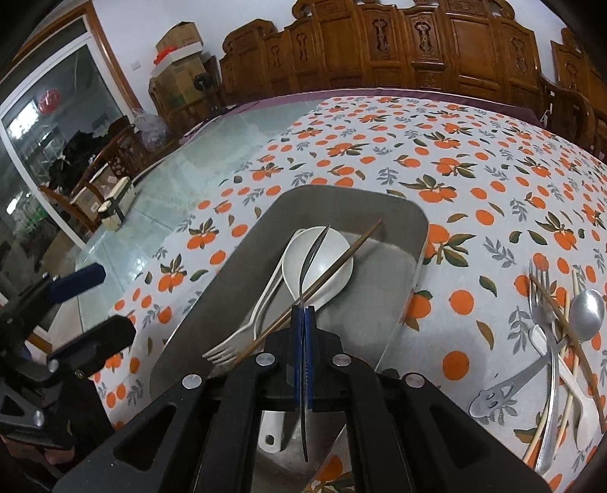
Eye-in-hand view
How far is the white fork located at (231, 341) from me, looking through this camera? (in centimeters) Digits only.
16
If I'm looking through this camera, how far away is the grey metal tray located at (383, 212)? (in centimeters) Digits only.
17
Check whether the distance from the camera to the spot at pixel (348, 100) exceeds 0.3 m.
yes
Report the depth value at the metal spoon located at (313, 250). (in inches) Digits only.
7
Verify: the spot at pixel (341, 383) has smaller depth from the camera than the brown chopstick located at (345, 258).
yes
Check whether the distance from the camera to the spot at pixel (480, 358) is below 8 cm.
no
